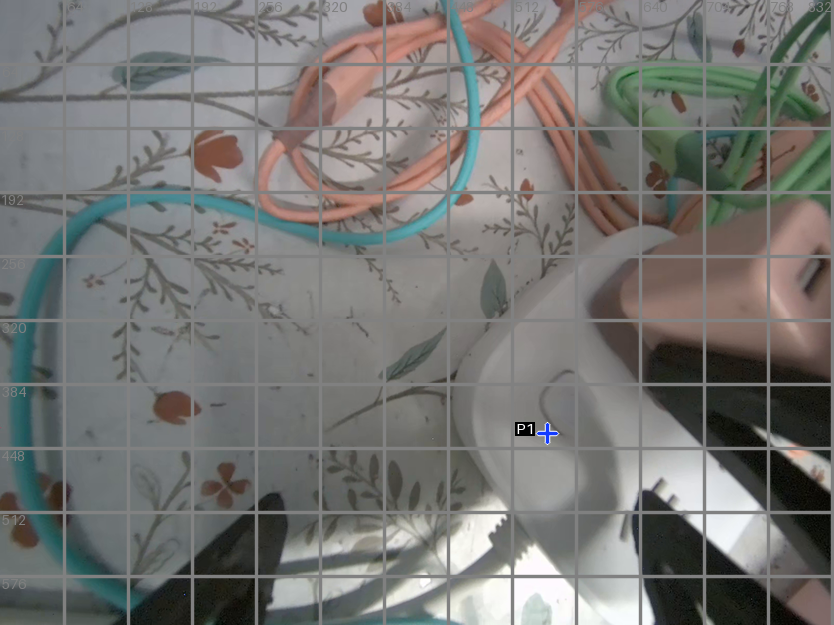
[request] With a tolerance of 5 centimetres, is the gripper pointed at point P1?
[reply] yes
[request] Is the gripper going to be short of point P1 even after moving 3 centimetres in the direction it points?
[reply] no
